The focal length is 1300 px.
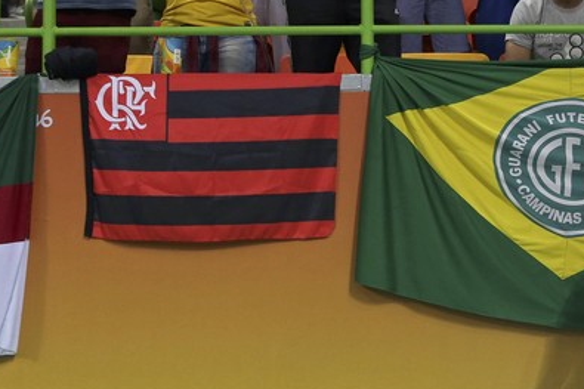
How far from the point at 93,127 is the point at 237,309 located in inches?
47.8

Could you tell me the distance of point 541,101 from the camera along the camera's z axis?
6.82m

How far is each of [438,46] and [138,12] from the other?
1.90 metres

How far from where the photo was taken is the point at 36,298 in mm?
6913

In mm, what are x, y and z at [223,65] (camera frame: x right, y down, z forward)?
(-381, -723, 7330)

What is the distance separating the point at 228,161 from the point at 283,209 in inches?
15.0

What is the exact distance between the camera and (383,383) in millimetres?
6801

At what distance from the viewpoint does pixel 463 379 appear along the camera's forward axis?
6781 millimetres

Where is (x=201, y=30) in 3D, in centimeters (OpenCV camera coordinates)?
(-46, -84, 666)

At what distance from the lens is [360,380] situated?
6802 mm

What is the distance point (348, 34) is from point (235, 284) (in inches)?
58.9

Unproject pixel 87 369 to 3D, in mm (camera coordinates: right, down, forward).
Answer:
(-1051, 901, 6872)

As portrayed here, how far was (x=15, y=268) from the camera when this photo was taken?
6883 millimetres

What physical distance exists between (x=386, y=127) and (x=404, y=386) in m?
1.35

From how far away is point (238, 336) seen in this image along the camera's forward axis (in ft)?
22.4

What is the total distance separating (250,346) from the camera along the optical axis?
6833 millimetres

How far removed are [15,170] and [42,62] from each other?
664 millimetres

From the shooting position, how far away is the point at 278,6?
8.08 m
